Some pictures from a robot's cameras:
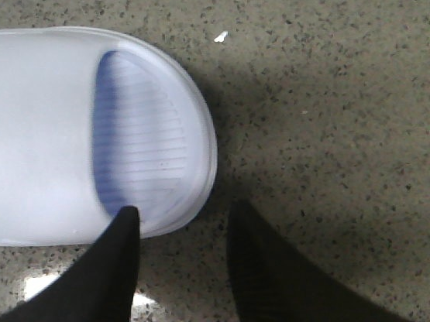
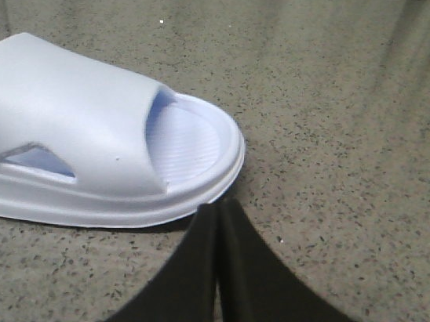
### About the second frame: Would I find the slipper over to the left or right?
left

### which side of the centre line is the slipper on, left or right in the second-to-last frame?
left

